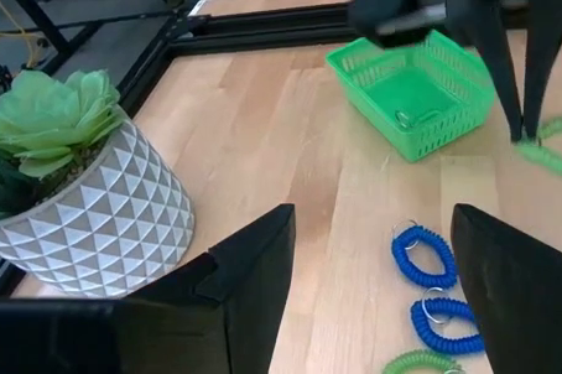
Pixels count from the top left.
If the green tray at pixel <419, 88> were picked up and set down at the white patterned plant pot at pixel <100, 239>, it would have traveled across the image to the left.
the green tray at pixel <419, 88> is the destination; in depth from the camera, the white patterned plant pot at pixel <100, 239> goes farther
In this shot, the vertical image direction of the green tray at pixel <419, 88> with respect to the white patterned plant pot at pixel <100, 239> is up.
